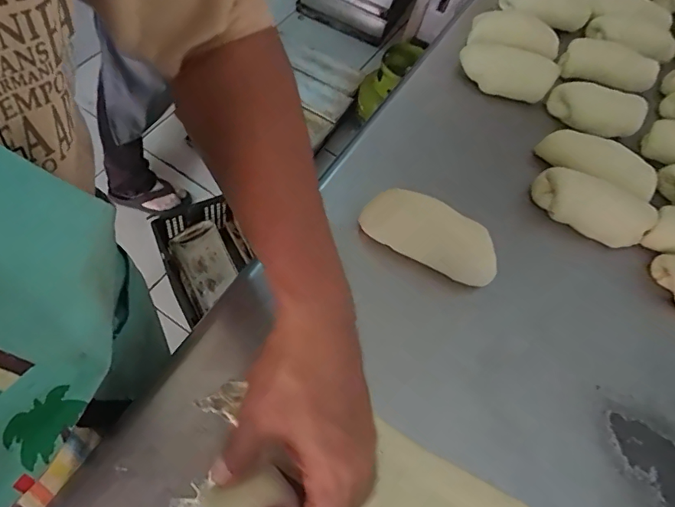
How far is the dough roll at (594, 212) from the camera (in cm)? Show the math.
Edge pixels: (534, 179), (645, 234)
Actual size ≈ 12.7 cm
Apparent size = √((645 - 534)² + (234 - 179)²) = 124 px
Focal length ≈ 480 px
Distance = focal length · actual size / apparent size = 480 · 12.7 / 124 = 49.2 cm
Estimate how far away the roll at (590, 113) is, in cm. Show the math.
Edge pixels: (548, 97), (643, 122)
Actual size ≈ 11.6 cm
Apparent size = √((643 - 548)² + (122 - 97)²) = 98 px
Distance = focal length · actual size / apparent size = 480 · 11.6 / 98 = 56.8 cm
